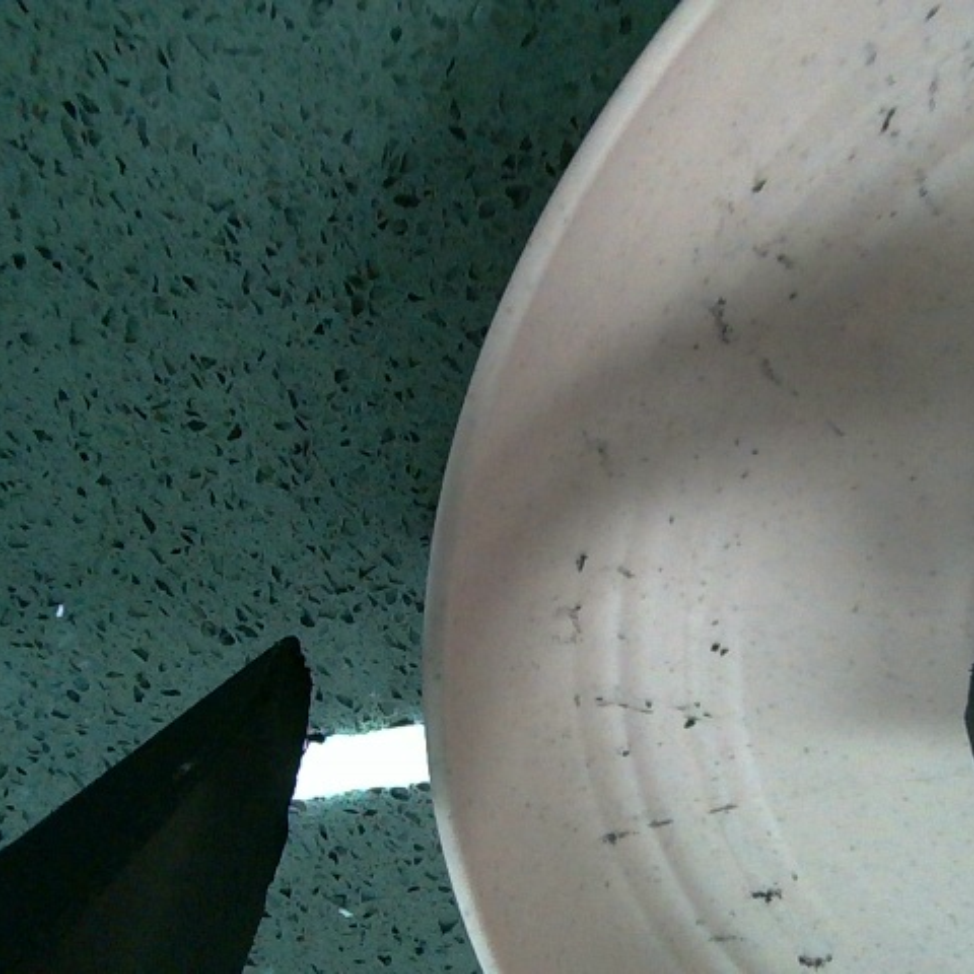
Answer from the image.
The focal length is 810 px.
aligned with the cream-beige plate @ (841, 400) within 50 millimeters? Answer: Yes.
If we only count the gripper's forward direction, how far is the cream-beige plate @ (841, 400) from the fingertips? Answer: 0.8 inches ahead.
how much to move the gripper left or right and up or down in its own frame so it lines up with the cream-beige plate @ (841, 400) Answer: It's 1.1 inches right and 1.1 inches up in the gripper's frame.
